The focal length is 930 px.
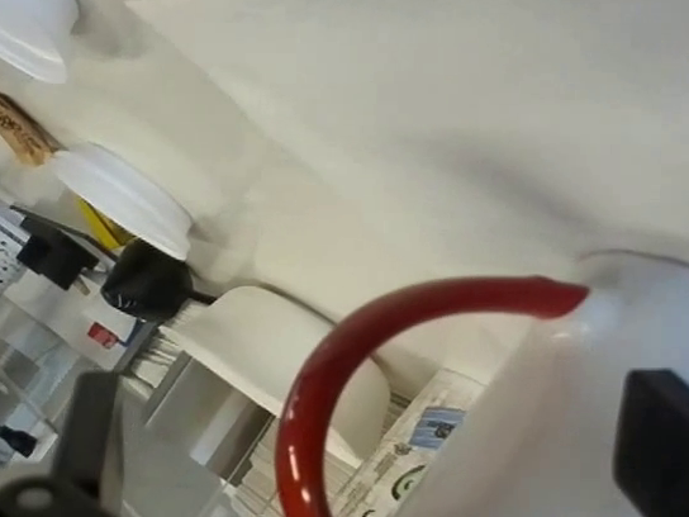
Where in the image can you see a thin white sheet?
[561,75]

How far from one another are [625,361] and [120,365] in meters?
0.601

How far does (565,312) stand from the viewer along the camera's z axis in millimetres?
218

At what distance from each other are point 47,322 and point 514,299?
118.5 centimetres

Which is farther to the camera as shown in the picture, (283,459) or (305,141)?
(305,141)

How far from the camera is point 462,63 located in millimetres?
183

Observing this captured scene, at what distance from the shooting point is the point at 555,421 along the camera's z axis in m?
0.205

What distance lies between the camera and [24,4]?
26.2cm

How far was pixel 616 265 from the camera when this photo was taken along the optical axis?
224 millimetres

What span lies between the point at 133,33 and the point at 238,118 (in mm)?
43

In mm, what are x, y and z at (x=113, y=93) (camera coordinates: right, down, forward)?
(-91, -65, 357)

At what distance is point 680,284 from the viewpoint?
21.0 cm

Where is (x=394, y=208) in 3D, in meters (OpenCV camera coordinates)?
(0.014, -0.015, 0.288)

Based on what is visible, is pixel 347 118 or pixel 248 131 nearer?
pixel 347 118

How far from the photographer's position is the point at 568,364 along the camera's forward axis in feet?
0.700

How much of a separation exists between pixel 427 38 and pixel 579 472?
3.60 inches

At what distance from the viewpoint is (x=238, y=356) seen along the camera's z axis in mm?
483

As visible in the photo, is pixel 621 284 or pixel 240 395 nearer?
pixel 621 284
